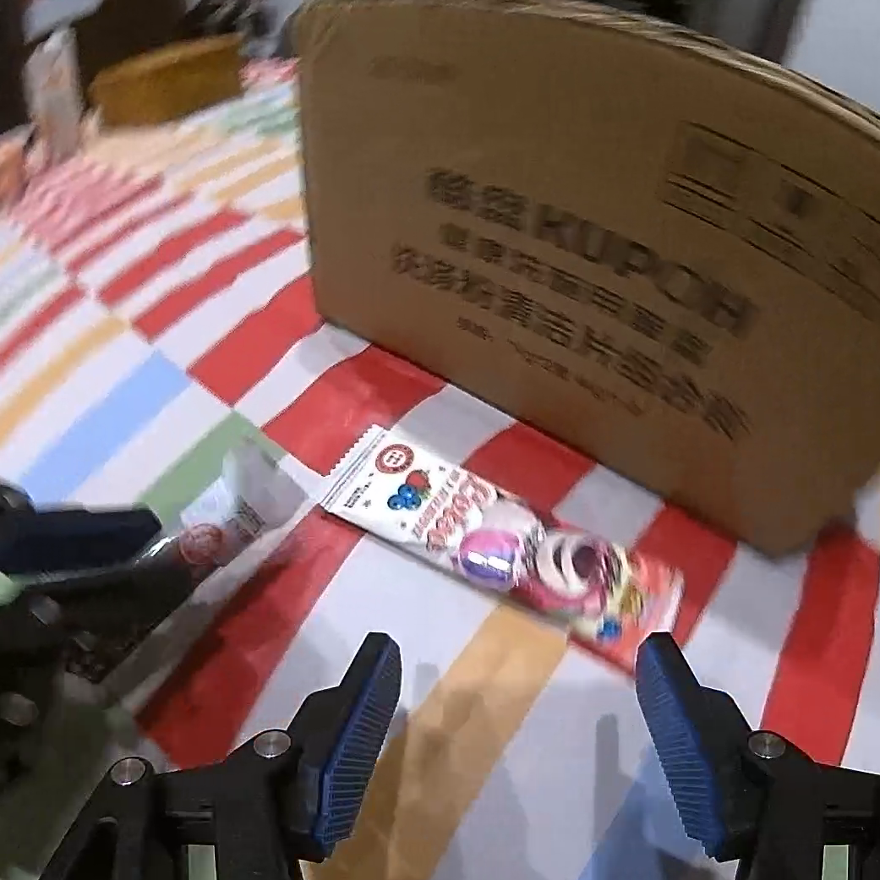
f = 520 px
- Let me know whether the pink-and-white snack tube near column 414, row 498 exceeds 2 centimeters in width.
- yes
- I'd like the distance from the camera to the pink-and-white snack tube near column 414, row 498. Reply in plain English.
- The pink-and-white snack tube near column 414, row 498 appears at a camera distance of 17.2 centimeters.
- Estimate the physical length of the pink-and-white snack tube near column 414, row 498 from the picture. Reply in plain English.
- The longest visible dimension of the pink-and-white snack tube near column 414, row 498 is 12.7 centimeters.
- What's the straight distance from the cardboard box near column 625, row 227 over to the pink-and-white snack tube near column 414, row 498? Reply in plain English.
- The pink-and-white snack tube near column 414, row 498 lies at a distance from the cardboard box near column 625, row 227 of about 10.7 centimeters.
